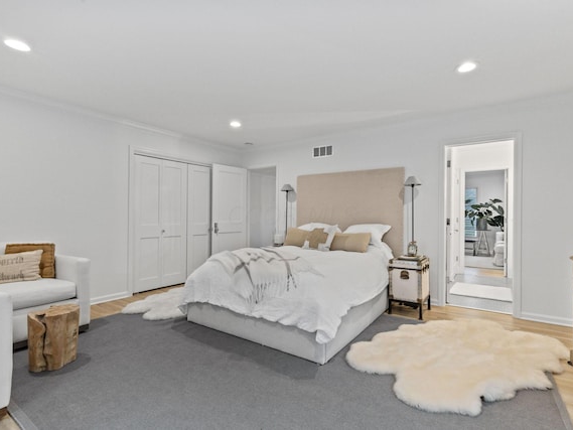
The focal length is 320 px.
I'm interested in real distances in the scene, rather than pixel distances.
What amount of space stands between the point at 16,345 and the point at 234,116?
325 centimetres

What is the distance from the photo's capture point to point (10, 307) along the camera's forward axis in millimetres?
1941

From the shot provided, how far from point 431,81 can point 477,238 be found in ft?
24.4

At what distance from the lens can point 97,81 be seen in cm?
314

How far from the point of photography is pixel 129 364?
247 cm

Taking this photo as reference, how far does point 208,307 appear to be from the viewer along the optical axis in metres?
3.18

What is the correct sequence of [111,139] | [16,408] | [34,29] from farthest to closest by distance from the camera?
[111,139], [34,29], [16,408]

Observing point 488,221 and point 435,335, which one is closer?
point 435,335

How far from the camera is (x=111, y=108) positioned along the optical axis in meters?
3.93

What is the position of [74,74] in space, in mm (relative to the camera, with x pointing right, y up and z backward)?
(-1990, 1322, -3002)

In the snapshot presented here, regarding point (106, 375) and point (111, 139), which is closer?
point (106, 375)

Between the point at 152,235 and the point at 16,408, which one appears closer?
the point at 16,408

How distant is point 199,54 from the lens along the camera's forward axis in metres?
2.60

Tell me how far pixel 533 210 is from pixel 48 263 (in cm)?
527

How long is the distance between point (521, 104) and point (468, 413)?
133 inches

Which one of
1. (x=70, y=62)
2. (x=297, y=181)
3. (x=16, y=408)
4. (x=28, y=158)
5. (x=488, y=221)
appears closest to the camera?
(x=16, y=408)

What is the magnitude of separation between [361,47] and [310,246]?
8.05ft

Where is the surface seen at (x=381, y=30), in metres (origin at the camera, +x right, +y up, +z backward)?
(0.67, 1.31, -2.23)

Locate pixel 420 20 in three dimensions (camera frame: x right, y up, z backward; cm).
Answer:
(90, 131, -211)

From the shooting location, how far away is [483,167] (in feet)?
20.2

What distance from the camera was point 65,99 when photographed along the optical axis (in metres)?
3.66

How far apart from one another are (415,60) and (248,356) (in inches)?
112

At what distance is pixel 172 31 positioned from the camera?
2273 mm
